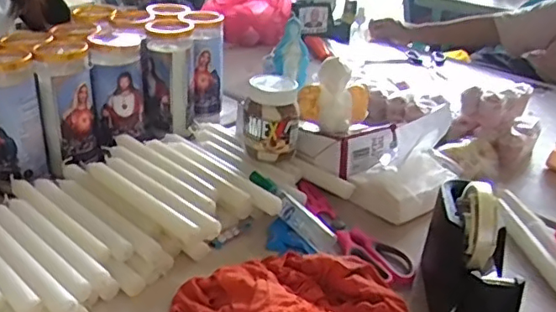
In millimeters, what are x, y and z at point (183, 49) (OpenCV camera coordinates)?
(-147, -167, 890)

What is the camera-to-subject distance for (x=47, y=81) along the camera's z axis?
75.6 cm

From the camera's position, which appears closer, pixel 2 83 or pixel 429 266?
pixel 429 266

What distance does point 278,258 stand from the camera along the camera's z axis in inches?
25.30

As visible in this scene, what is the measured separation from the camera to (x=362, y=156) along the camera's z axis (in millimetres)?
807

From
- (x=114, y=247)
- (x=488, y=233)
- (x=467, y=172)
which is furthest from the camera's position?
(x=467, y=172)

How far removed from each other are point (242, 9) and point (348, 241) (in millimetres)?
954

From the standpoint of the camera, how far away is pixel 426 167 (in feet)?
2.675

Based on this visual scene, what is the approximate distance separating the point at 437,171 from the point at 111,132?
0.469 metres

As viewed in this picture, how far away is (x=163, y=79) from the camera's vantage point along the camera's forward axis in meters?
0.901

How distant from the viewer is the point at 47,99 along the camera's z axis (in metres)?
0.762

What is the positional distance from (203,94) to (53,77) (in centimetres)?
28.0

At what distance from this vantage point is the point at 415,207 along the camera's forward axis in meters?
0.756

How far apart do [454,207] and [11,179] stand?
550 millimetres

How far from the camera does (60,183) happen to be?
0.728 metres

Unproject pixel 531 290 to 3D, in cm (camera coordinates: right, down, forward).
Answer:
(27.7, 14.7, 64.8)

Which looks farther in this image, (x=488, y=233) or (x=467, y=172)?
(x=467, y=172)

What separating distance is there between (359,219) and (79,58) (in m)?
0.439

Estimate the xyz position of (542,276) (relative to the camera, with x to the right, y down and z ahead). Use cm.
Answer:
(30.1, 13.7, 67.4)

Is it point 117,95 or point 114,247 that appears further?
point 117,95

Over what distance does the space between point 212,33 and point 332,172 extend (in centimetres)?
33.7

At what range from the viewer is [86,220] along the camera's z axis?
0.649 metres

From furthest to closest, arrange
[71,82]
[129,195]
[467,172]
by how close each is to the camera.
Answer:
[467,172], [71,82], [129,195]
